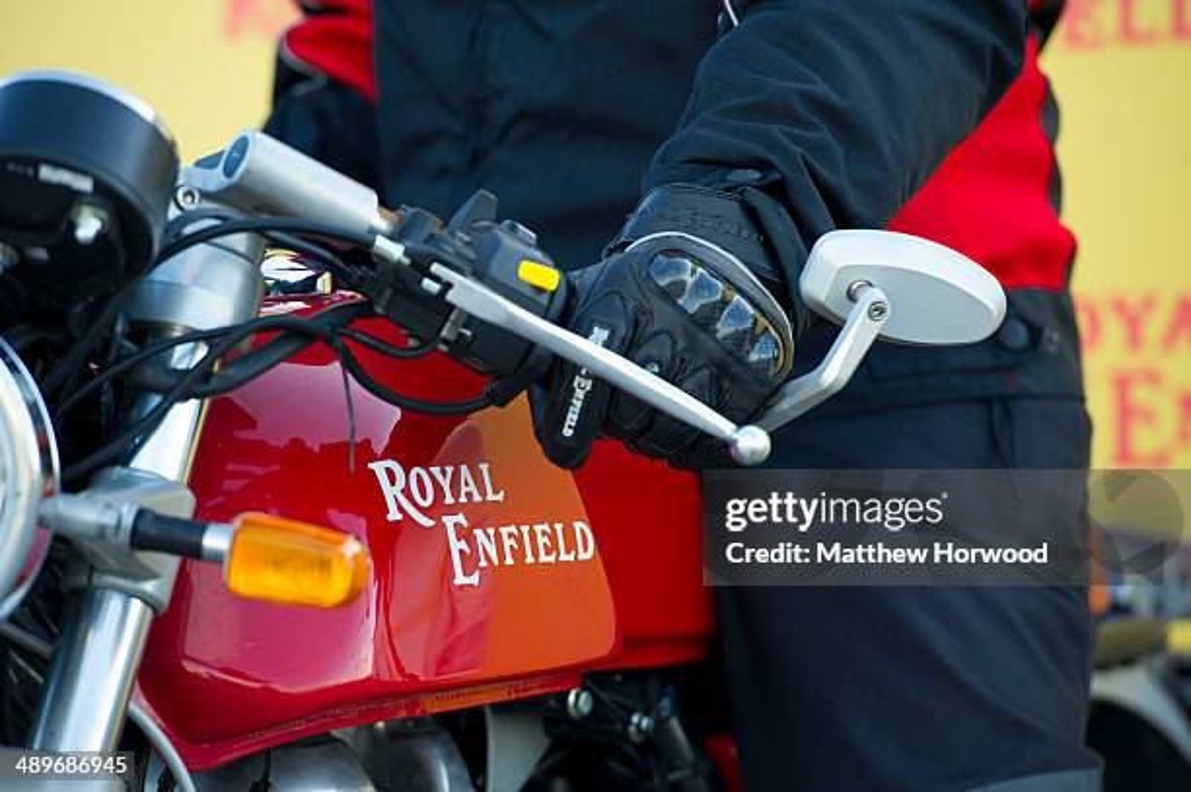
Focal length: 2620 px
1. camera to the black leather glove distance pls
1.36 m
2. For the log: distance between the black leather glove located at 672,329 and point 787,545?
0.40 m
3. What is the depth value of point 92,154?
1.16 m
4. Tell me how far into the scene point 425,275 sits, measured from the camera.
1.27 m
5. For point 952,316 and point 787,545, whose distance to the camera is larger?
point 787,545
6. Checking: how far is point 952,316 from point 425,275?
0.28 m
